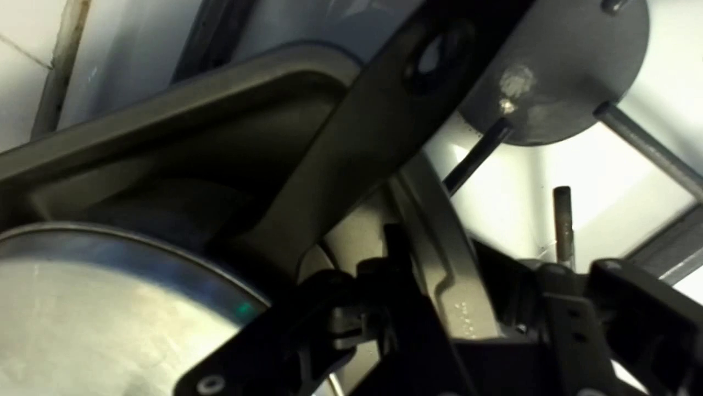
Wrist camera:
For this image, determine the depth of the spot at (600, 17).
approx. 15.5cm
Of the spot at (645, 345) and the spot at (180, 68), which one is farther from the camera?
the spot at (180, 68)
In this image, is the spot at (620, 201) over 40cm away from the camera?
no
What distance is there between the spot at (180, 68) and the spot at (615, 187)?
approx. 22.6cm
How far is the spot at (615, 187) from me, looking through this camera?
approx. 20.7cm
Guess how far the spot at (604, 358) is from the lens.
approx. 7.8cm
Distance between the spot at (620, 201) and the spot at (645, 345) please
approx. 13.2cm
